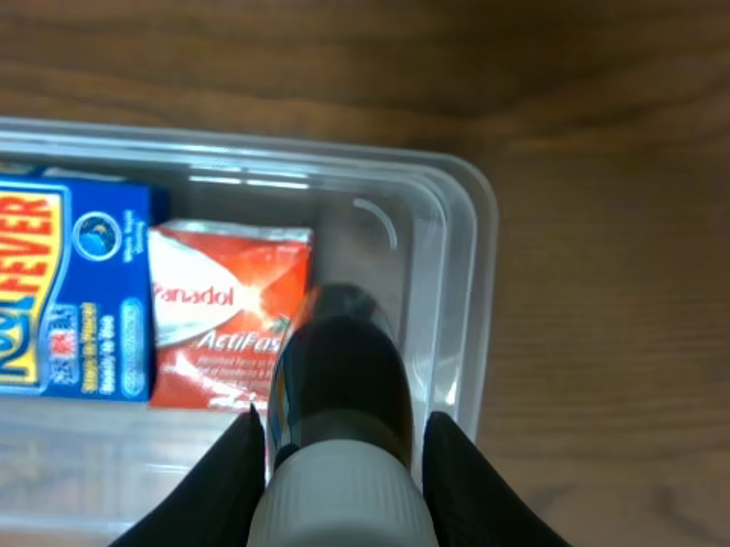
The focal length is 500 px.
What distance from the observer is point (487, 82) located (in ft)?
0.794

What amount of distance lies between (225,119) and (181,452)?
0.178m

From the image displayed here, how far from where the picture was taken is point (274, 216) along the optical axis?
9.73 inches

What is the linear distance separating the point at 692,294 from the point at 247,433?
266 millimetres

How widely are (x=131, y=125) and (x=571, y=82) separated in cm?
21.7

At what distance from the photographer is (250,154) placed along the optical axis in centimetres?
24.2

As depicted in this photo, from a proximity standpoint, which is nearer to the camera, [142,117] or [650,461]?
[142,117]

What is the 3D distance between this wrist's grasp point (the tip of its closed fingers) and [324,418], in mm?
9

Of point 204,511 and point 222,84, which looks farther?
point 222,84

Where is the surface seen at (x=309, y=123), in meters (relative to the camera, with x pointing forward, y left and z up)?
(0.241, 0.027, 0.074)

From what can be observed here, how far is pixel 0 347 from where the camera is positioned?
0.222 metres

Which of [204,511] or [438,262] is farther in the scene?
[438,262]

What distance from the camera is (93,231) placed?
21.7 cm

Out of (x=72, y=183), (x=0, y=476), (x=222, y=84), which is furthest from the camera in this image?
(x=0, y=476)

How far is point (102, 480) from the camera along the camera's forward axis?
10.40 inches

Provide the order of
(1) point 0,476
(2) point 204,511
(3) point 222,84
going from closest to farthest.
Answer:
1. (2) point 204,511
2. (3) point 222,84
3. (1) point 0,476

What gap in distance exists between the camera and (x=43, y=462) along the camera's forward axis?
0.261 meters

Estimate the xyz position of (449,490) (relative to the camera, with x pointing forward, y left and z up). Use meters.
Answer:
(0.074, -0.012, -0.032)

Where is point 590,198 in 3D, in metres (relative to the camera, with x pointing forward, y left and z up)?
(0.254, -0.114, 0.038)

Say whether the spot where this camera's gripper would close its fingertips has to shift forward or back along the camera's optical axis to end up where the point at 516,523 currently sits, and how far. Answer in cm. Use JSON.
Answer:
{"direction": "back", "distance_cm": 3.6}

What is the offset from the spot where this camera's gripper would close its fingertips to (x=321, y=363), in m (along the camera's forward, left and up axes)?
(0.014, 0.006, 0.014)

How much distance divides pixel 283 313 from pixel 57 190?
0.380ft

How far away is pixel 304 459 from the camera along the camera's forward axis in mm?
79

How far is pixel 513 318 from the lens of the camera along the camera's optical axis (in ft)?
0.858

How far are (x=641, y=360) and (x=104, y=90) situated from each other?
308mm

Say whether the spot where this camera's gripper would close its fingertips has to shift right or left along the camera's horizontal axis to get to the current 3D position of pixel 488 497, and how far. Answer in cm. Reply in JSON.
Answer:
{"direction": "right", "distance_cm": 2.0}

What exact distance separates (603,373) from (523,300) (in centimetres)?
6.0
